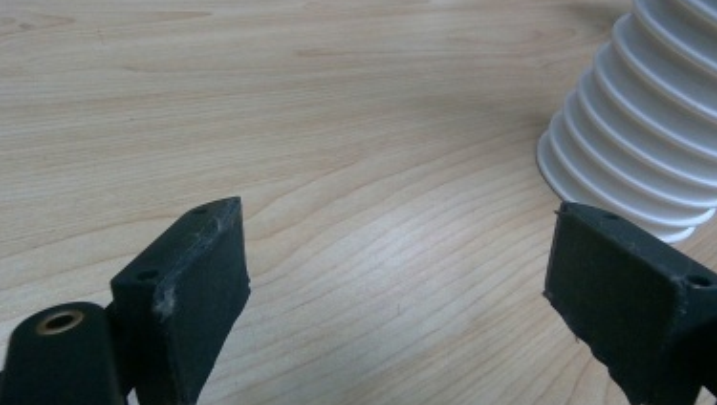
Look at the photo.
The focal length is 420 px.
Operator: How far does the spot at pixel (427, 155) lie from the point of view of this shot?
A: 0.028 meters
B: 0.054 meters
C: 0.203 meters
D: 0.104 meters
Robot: C
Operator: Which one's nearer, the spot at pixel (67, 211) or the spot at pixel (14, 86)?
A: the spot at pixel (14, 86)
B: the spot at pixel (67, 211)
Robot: B
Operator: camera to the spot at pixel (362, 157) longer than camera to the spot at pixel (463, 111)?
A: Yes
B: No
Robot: B
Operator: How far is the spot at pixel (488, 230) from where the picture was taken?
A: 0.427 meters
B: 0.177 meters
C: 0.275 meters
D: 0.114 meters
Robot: B
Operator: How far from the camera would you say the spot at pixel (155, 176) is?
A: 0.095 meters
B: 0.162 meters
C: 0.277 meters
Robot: B
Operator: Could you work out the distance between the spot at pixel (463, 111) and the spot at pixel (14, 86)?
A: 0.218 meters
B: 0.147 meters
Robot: A
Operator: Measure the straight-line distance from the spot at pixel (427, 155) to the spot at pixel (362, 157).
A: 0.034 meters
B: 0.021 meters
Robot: A
